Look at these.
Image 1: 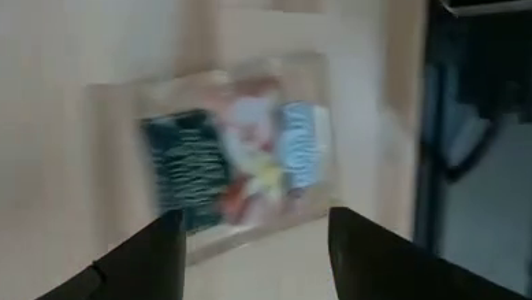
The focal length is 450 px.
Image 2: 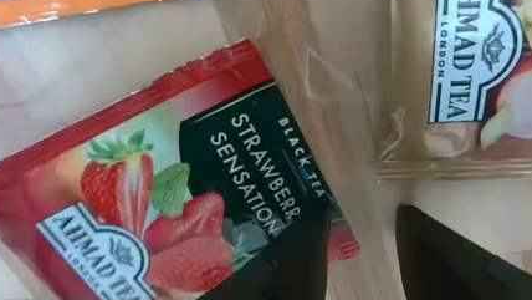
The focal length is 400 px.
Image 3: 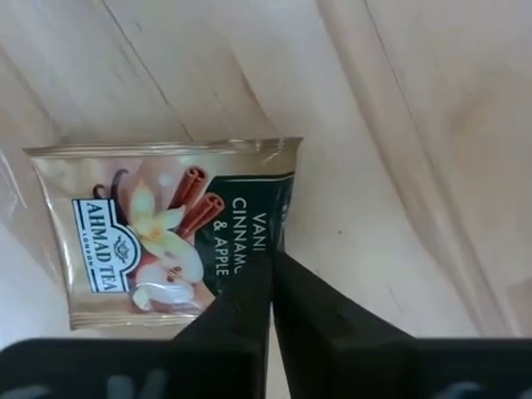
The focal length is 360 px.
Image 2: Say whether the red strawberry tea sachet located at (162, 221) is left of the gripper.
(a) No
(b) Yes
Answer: b
